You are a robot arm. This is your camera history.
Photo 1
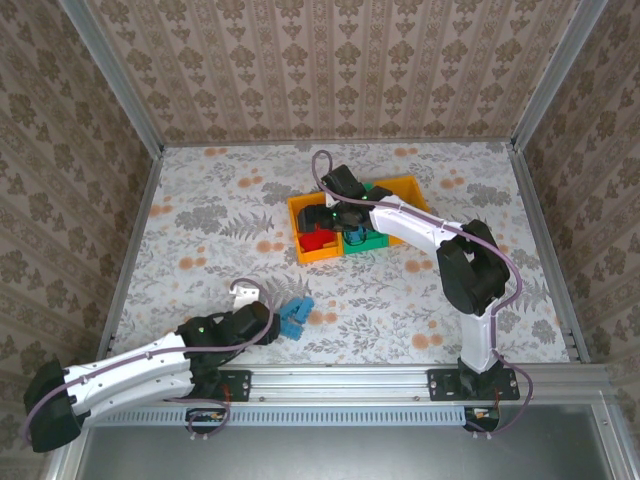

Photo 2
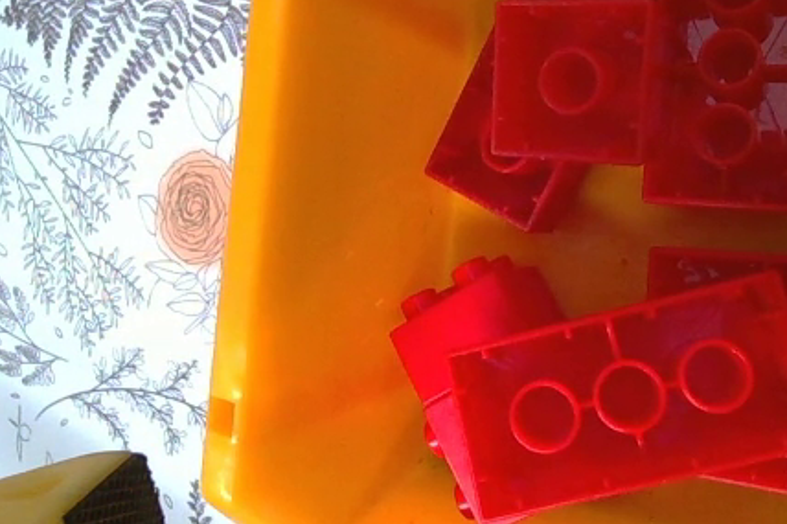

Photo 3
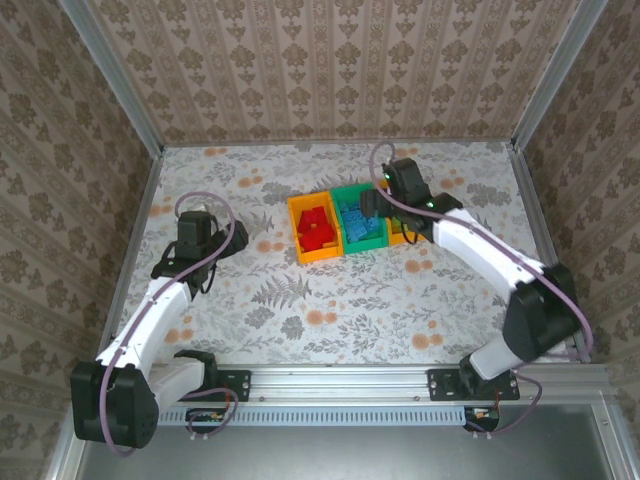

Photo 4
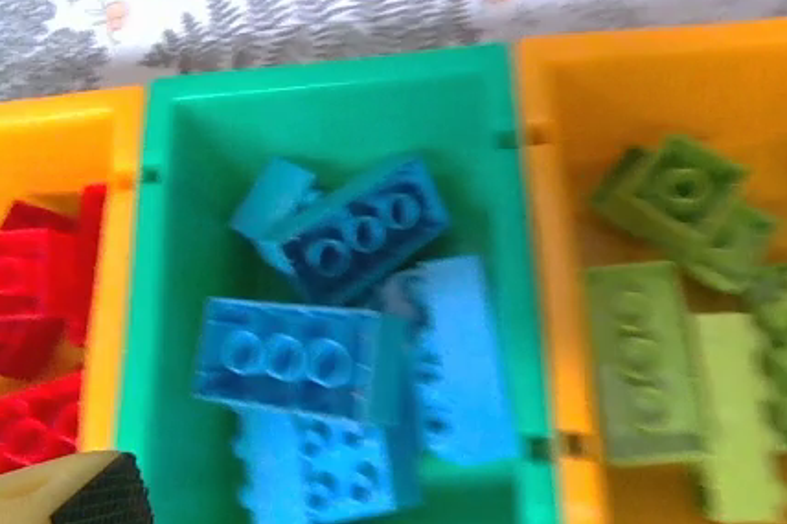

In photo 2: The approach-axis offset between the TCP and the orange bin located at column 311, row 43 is seven centimetres.
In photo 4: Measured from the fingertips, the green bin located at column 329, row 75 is seventeen centimetres away.
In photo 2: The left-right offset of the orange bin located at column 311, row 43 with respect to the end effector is three centimetres left.
